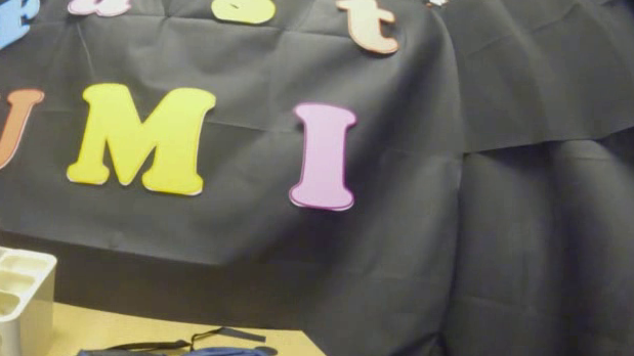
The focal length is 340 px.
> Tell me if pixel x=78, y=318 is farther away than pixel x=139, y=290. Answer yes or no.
no
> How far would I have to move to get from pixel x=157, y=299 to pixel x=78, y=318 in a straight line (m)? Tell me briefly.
0.209 m or so.
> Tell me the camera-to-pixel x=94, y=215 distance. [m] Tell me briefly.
It's roughly 0.680 m from the lens.
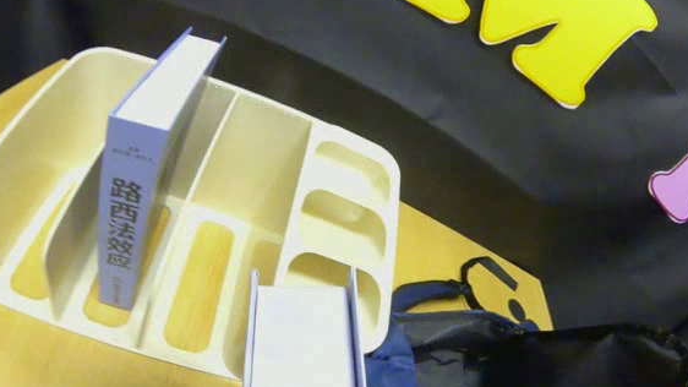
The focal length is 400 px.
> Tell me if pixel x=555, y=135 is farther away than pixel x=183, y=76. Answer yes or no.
yes
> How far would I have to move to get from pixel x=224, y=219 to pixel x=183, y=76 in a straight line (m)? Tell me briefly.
0.249 m or so.
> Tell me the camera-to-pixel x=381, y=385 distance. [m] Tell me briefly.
It's roughly 0.359 m from the lens.
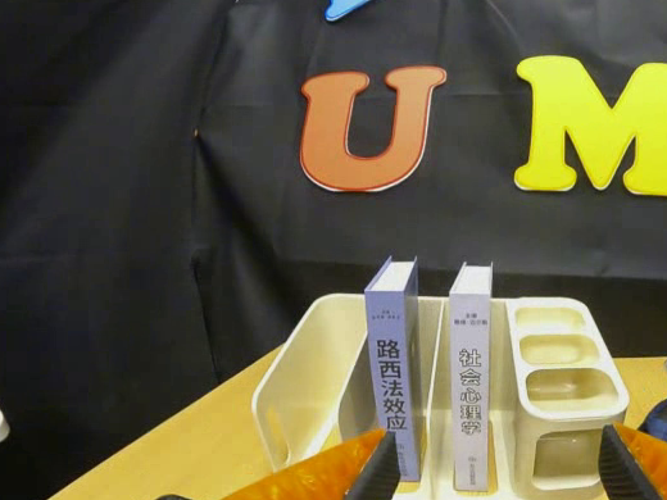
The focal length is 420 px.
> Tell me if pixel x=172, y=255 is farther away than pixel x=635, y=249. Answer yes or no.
yes
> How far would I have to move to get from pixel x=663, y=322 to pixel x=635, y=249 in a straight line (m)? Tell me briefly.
0.169 m or so.
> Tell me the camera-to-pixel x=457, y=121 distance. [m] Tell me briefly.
It's roughly 0.684 m from the lens.
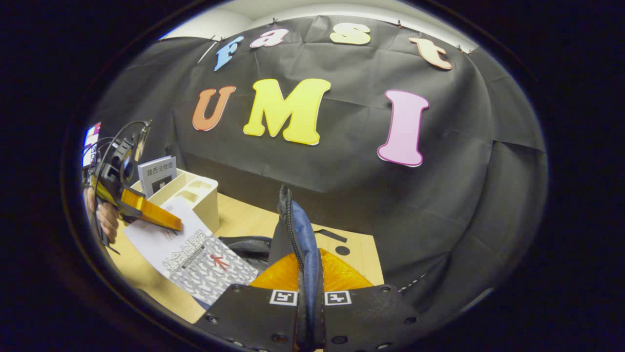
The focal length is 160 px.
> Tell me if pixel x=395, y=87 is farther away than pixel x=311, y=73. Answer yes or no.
no
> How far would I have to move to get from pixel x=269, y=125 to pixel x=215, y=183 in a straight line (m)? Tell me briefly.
0.347 m or so.
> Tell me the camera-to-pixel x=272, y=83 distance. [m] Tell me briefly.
It's roughly 0.547 m from the lens.
